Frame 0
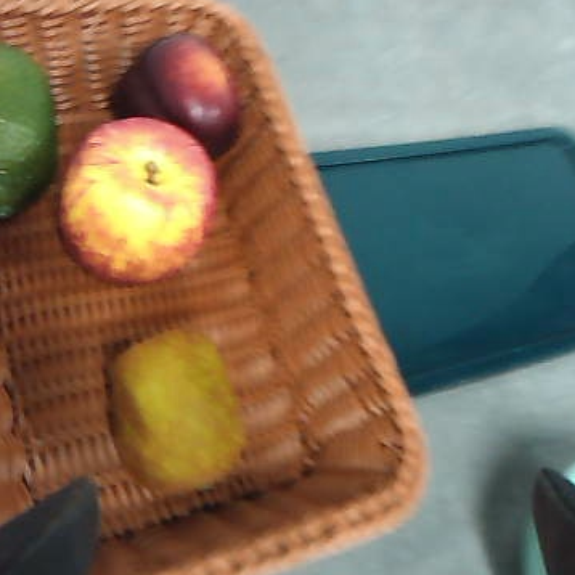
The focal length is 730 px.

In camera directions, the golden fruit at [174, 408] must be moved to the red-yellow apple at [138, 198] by 2 cm left, 9 cm up and 1 cm forward.
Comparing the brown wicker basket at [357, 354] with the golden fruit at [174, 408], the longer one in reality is the brown wicker basket.
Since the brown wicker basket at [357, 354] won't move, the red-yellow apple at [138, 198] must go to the right in the image to meet it.
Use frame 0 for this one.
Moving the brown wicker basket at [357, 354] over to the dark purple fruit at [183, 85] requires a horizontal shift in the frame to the left.
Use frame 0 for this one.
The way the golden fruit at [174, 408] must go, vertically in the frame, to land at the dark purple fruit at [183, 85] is up.
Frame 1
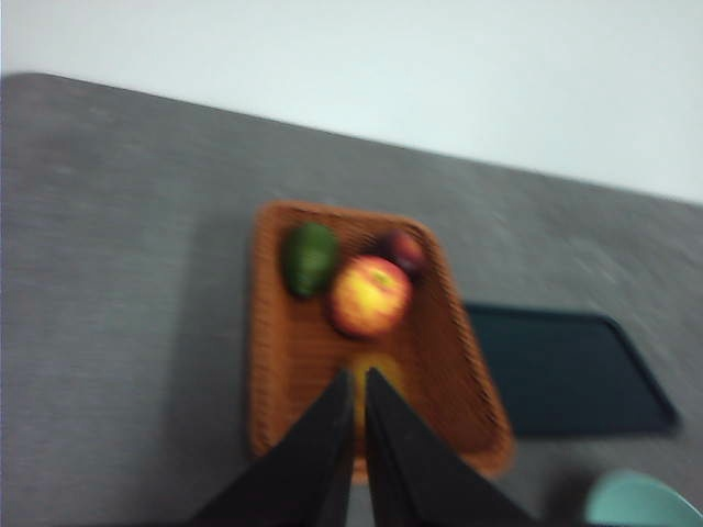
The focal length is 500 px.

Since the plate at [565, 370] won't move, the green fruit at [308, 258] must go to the right in the image to meet it.
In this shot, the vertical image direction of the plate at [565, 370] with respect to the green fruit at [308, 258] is down.
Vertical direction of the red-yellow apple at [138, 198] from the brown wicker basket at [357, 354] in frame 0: up
